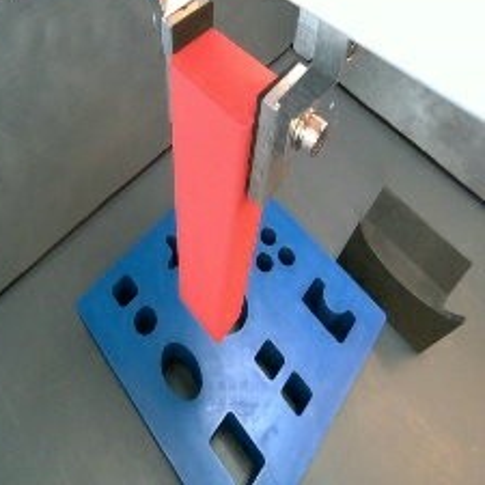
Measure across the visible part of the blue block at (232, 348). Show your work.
Actual span ≈ 22.6 cm
Endpoints: (150, 426), (329, 258)
Span in pixels = sqrt((329 - 150)^2 + (426 - 258)^2) = 245 px
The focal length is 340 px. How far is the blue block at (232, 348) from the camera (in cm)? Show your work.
Distance from the camera = focal length * actual span / span in pixels = 340 * 22.6 / 245 = 31.4 cm
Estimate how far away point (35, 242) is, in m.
0.399
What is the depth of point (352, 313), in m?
0.349
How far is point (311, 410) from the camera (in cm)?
30.5
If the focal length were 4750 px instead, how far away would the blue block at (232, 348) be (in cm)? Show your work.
Distance from the camera = focal length * actual span / span in pixels = 4750 * 22.6 / 245 = 438.2 cm
